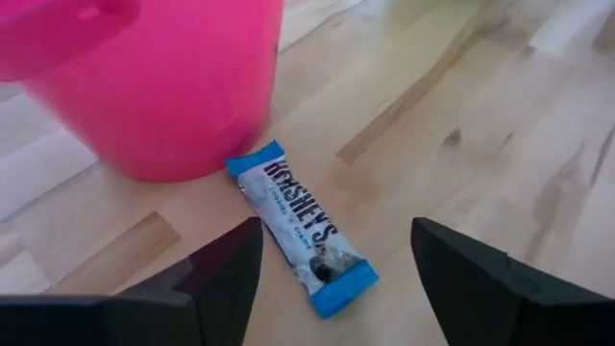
From the viewpoint, the blue-and-white wrapped candy at (303, 226) is farther than the spot at pixel (139, 61) by approximately 52 millimetres.
The camera depth at the pink cup at (154, 86) is 111 millimetres.
The photo places the spot at pixel (526, 229) at a depth of 172 millimetres.
The camera's distance to the spot at pixel (533, 85) comes out to 246 millimetres.
